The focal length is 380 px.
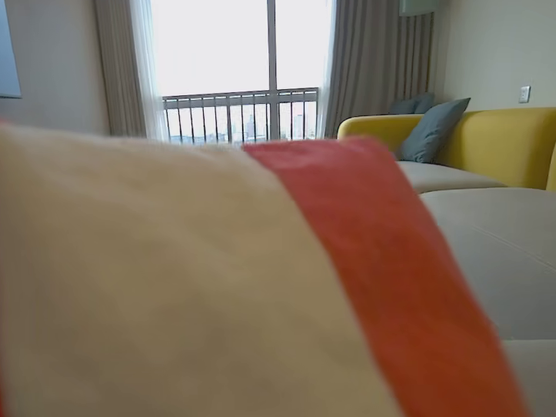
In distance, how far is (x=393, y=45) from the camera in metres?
3.533

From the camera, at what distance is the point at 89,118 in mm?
3106

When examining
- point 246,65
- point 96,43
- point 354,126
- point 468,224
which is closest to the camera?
point 468,224

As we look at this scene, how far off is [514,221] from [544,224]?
2.69 inches

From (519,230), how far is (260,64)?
3.253 metres

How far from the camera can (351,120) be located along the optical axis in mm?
2891

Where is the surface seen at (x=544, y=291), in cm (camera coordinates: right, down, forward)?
(54.2, 17.2, 81.4)

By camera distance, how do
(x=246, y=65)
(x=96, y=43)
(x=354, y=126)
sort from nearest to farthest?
(x=354, y=126), (x=96, y=43), (x=246, y=65)

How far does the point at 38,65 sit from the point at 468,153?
107.32 inches

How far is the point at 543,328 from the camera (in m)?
0.805

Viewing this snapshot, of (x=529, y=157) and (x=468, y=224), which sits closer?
(x=468, y=224)

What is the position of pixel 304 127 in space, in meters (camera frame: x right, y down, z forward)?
(0.265, -0.820, 3.966)

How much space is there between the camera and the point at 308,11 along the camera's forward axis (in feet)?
12.270

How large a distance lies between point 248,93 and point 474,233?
10.318 ft

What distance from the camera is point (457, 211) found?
1262 millimetres

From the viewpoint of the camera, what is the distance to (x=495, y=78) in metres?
2.621

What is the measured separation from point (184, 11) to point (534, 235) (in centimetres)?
368.3

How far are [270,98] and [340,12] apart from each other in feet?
3.171

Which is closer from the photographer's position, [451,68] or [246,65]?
[451,68]

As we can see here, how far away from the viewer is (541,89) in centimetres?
220.7

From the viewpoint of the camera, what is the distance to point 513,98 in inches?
96.30

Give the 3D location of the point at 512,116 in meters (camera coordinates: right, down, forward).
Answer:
(1.066, -0.417, 1.858)
